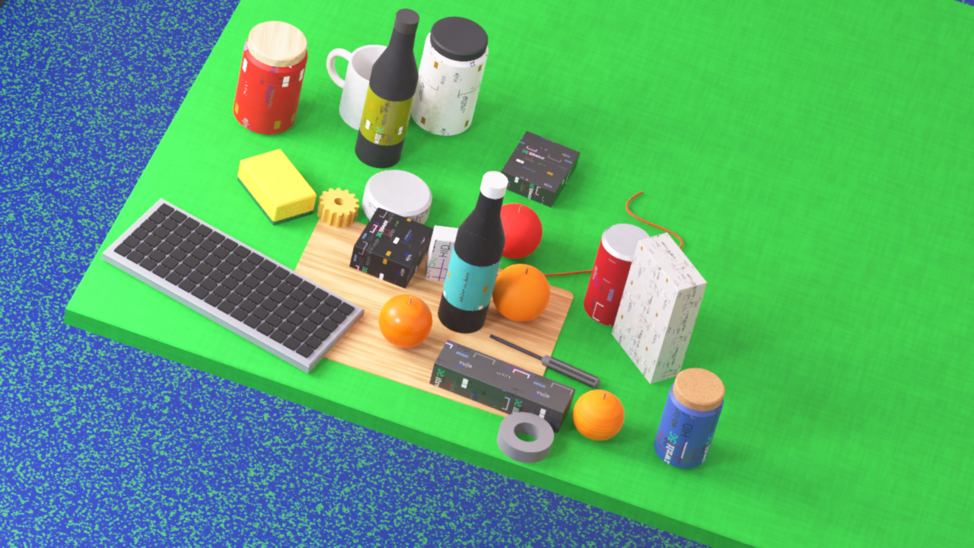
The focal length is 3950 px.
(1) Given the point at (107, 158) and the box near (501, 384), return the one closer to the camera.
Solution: the box near (501, 384)
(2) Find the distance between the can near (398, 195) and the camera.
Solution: 4.97m
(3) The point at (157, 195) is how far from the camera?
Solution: 4.95m
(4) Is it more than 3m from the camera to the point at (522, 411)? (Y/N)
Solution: Y
